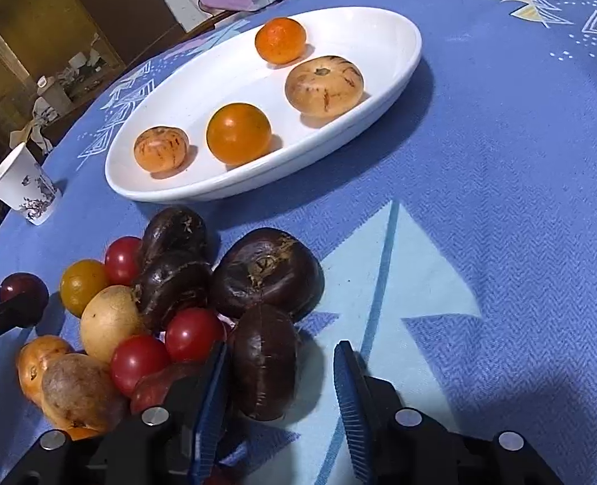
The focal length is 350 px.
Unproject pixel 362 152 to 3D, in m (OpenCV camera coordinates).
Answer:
(0.036, -0.052, 0.195)

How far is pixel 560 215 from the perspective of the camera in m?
0.128

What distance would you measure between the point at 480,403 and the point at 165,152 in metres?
0.229

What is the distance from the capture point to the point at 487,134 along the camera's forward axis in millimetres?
172

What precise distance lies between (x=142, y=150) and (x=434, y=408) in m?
0.232

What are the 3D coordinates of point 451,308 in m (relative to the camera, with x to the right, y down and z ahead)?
(0.059, 0.025, 0.125)

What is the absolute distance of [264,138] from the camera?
194 mm

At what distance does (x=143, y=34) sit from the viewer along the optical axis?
1.078m

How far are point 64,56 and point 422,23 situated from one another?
1673 millimetres

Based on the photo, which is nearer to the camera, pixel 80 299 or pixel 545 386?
pixel 545 386

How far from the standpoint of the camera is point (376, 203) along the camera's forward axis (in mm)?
169

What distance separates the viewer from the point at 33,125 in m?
1.151

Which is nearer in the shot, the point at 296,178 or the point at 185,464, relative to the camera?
the point at 185,464

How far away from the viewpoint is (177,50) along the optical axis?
1.693ft

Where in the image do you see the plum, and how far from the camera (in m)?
(19,286), 0.186 m

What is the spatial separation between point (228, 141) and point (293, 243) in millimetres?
76

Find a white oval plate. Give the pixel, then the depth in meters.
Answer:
(373, 39), 0.250 meters

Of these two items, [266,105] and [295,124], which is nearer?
[295,124]

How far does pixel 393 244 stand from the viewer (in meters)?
0.153

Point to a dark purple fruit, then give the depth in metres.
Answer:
[265,368], 0.105 metres
